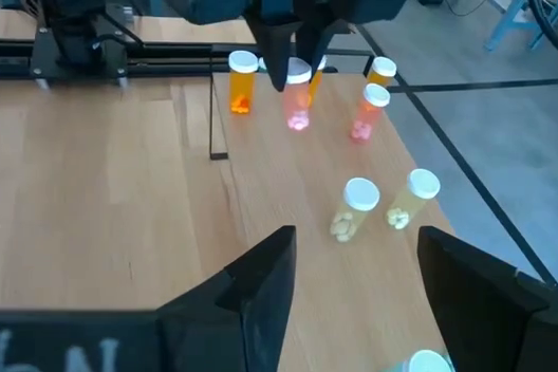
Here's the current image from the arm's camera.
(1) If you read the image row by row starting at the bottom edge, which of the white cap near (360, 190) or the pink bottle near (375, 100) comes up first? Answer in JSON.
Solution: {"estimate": "the white cap"}
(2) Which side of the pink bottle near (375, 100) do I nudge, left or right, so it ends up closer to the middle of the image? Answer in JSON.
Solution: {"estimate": "right"}
